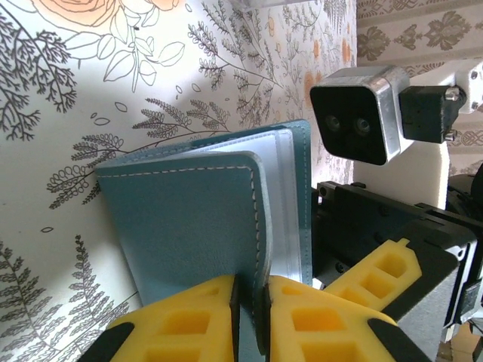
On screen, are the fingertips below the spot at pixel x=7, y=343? no
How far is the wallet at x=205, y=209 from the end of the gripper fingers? roughly 3.0 centimeters
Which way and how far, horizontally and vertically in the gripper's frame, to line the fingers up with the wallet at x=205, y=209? left by 1.3 centimeters; up by 2.7 centimeters
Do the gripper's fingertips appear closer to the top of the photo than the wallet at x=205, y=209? no
